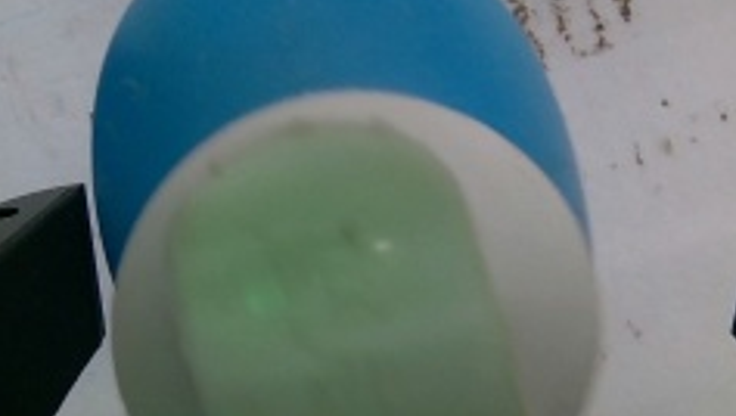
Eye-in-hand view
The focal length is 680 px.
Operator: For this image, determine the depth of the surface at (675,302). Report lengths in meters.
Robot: about 0.249 m
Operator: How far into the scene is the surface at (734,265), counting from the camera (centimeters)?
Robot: about 24.6 cm
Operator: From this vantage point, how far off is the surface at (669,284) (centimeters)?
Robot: about 24.7 cm
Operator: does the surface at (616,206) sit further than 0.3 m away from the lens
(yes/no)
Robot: no
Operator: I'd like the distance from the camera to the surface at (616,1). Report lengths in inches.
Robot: about 8.9 in
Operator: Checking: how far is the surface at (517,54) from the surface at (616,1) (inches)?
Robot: about 7.1 in
